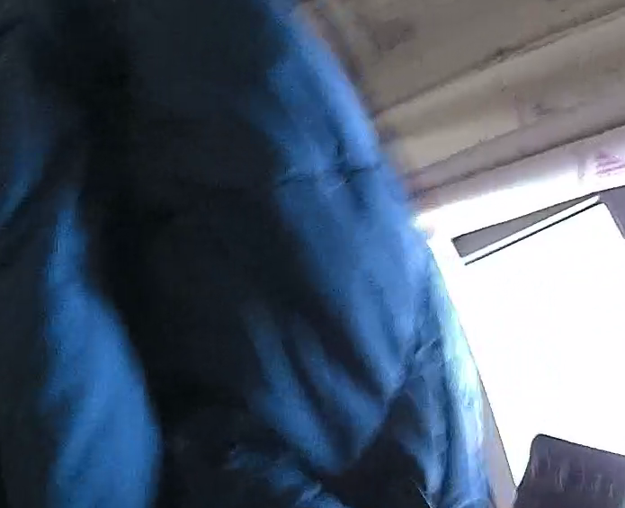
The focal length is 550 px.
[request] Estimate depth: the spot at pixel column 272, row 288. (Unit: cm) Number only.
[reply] 9.6
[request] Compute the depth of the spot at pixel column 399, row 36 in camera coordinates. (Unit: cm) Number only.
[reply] 99.9
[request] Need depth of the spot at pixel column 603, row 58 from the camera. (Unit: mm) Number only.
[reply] 792
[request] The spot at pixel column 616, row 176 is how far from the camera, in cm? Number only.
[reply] 73.3
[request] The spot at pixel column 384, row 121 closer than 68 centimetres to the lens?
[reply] no
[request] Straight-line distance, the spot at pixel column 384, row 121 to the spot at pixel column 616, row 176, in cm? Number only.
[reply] 39.6
